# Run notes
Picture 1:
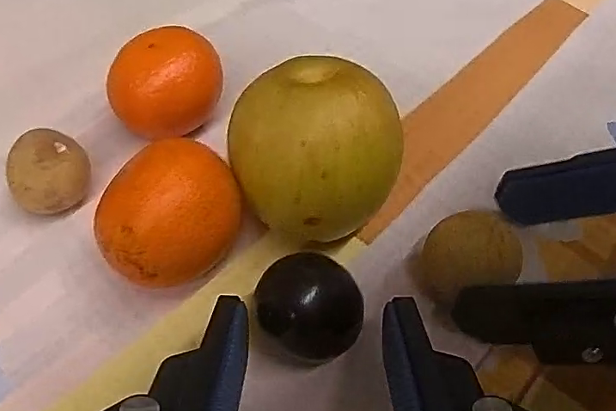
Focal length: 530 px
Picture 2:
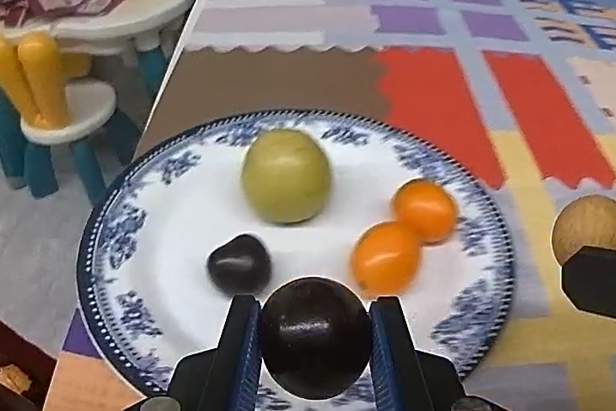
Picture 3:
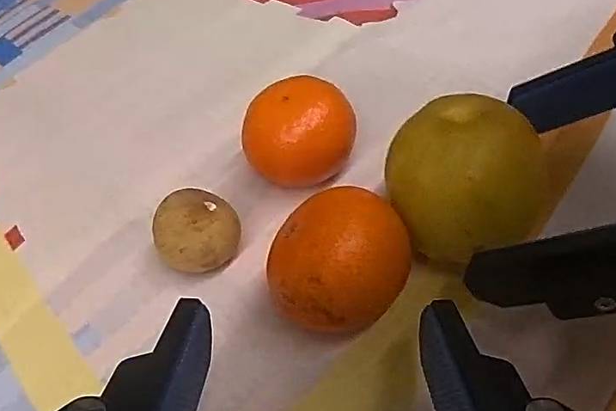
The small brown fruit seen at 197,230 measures 28 millimetres across.
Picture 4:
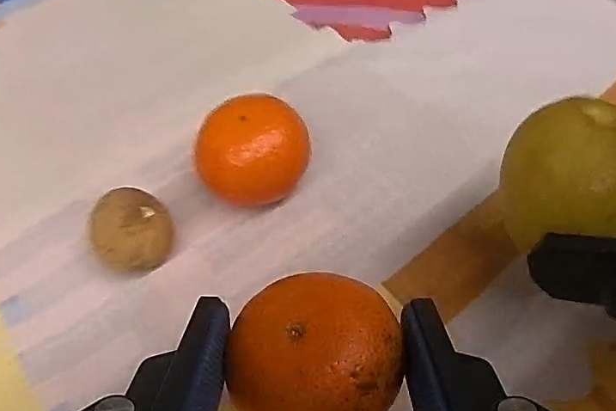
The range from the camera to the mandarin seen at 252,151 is 167 millimetres.
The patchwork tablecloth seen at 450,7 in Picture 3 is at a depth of 263 millimetres.
